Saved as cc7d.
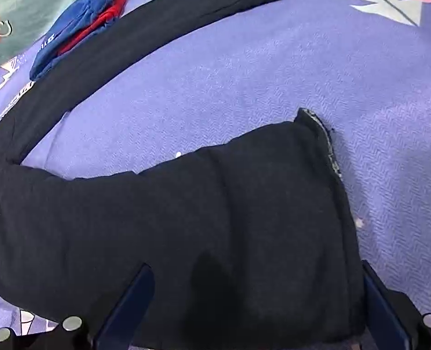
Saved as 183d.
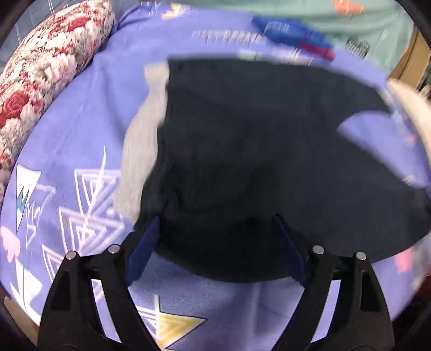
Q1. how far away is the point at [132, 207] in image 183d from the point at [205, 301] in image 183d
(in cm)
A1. 9.3

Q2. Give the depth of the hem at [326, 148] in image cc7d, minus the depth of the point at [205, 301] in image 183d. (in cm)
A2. 5.2

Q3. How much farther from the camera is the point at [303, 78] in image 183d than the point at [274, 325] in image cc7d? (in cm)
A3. 9.7

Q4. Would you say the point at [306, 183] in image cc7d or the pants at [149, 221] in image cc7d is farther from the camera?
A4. pants at [149, 221] in image cc7d

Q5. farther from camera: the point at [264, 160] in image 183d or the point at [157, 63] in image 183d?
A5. point at [157, 63] in image 183d

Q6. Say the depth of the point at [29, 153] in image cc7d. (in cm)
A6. 36.1

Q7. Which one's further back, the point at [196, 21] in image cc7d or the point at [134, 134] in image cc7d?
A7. point at [196, 21] in image cc7d

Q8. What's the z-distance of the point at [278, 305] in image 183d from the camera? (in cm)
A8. 8.9

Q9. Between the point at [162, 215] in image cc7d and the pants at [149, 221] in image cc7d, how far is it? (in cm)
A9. 1.0

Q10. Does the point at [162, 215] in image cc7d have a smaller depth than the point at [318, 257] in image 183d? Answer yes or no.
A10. no

